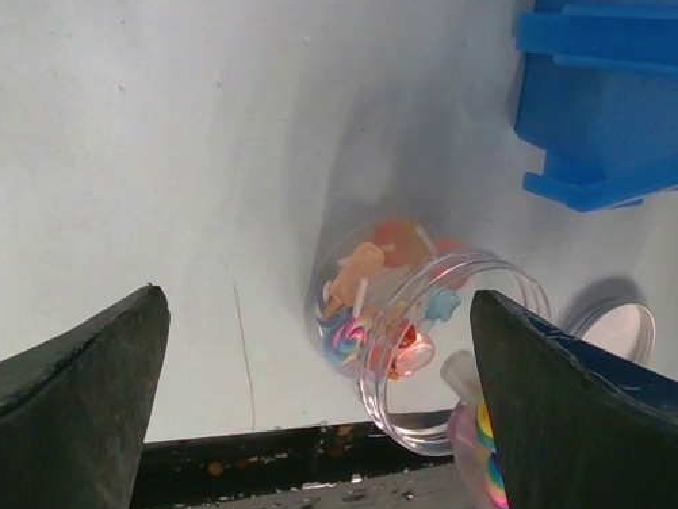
Q: what is distance of pixel 314,191 to the camera
A: 23.7 cm
Q: Give the depth of pixel 290,236 relative to the camera.
A: 23.9 cm
Q: whats closer to the camera pixel 228,289 or pixel 12,84
A: pixel 12,84
Q: Estimate the camera's range to pixel 297,214.
A: 23.7 cm
